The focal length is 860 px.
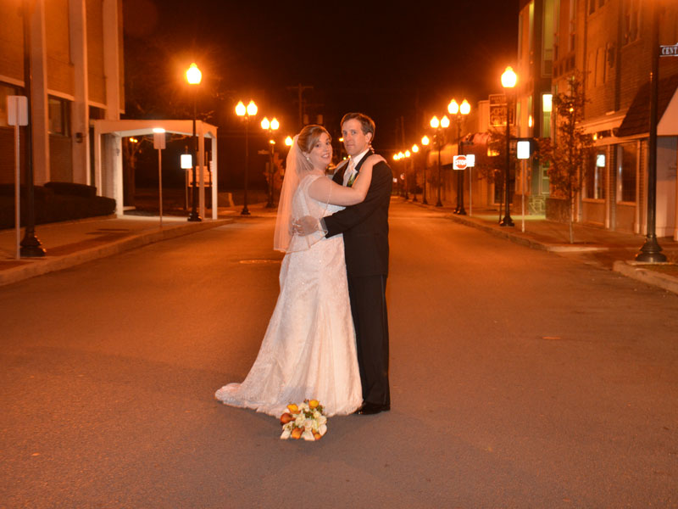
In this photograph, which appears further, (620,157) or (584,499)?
(620,157)

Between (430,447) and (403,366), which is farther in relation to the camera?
(403,366)

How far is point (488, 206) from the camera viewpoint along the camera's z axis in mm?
55219

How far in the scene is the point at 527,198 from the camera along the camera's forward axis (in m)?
40.8

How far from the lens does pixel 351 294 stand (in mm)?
6238

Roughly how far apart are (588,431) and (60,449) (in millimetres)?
3459

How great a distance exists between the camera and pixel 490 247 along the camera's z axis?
74.2 ft

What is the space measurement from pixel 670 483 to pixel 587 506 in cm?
67

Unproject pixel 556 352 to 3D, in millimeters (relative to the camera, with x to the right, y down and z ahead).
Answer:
(2165, 975, 8586)

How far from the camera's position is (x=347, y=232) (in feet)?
20.1

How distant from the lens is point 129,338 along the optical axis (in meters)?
9.27

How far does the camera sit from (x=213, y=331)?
9.63 meters

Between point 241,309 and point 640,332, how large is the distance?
4925mm

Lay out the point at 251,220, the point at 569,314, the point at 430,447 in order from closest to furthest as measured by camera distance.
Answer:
the point at 430,447 → the point at 569,314 → the point at 251,220

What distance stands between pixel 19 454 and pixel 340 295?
2.33 m

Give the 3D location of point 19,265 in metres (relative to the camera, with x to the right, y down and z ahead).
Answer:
(-5.67, 0.20, 15.33)

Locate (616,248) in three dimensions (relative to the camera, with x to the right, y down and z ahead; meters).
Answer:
(6.55, -0.13, 20.34)

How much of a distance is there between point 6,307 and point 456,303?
609 cm

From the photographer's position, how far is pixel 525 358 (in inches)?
325

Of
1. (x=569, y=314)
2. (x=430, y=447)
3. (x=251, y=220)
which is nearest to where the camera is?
(x=430, y=447)

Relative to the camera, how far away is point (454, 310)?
11.4m

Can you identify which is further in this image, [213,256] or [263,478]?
[213,256]

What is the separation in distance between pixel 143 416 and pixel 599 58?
1042 inches
